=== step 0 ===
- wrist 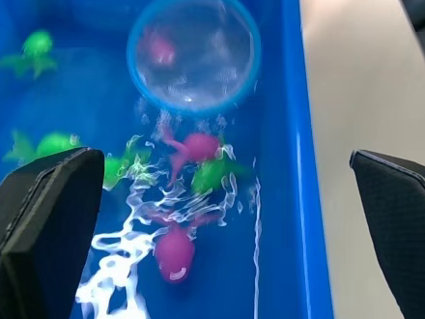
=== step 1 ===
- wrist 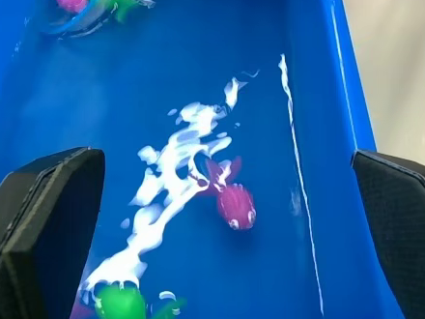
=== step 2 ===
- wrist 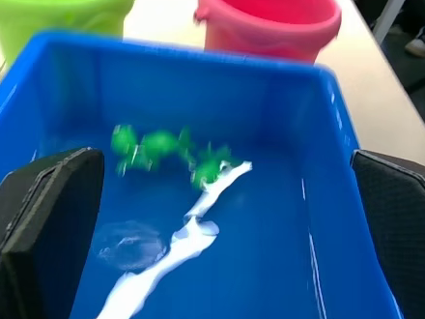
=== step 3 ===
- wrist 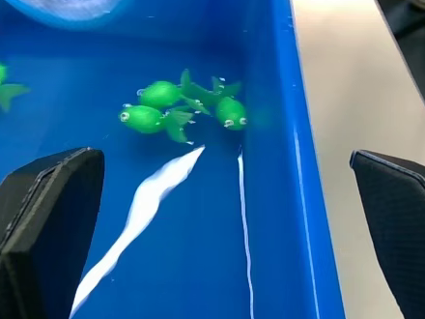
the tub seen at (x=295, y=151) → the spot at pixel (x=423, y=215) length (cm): 7.4
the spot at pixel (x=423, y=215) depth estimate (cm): 6.9
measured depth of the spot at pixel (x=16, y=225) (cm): 5.9
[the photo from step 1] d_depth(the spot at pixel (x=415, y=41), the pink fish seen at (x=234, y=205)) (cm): 10.7
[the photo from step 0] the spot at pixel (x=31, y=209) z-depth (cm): 6.3
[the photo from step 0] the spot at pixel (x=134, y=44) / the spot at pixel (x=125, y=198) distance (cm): 7.7
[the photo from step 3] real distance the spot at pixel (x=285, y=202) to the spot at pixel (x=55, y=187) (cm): 9.2
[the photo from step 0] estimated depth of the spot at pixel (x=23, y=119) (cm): 21.9
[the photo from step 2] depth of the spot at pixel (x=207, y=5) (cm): 27.7
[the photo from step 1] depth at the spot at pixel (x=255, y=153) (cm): 19.8
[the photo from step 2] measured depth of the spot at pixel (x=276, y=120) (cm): 25.3
